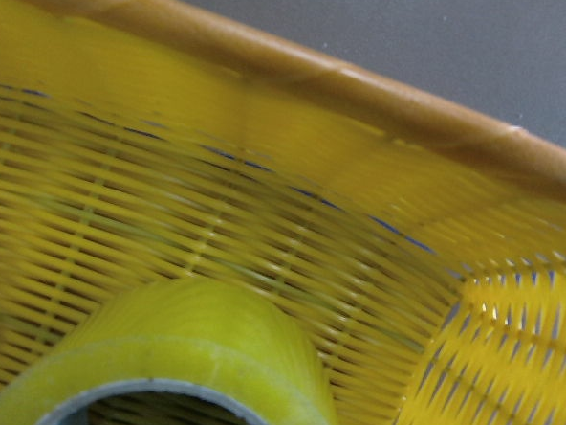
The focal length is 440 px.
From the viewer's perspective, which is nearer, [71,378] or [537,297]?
[71,378]

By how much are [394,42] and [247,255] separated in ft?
0.315

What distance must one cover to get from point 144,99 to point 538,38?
144mm

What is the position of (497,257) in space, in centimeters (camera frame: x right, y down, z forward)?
(7.2, 1.5, 14.6)

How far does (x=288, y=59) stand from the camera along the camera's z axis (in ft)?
0.323

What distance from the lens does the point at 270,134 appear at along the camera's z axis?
13.2cm

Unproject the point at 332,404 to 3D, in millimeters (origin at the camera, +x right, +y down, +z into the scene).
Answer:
(16, 63, 144)

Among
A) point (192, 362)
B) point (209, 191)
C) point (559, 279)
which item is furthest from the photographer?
point (209, 191)

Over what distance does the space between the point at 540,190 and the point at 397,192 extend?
0.041m

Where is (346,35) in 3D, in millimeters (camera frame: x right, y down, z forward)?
(24, -66, 164)

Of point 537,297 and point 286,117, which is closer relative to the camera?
point 286,117

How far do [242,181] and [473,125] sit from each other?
0.273ft

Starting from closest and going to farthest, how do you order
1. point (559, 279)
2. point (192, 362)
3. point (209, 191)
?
point (192, 362) < point (559, 279) < point (209, 191)

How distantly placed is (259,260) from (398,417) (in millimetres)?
82

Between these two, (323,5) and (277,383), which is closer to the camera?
(277,383)

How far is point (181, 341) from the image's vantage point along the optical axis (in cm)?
11.4

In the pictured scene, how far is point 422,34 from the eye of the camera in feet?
0.538

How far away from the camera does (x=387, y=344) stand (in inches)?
6.57

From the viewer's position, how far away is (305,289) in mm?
165

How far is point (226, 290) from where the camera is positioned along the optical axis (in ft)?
0.503

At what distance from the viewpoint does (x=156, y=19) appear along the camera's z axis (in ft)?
0.320

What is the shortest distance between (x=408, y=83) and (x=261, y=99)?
78mm

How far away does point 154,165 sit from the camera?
15.9cm
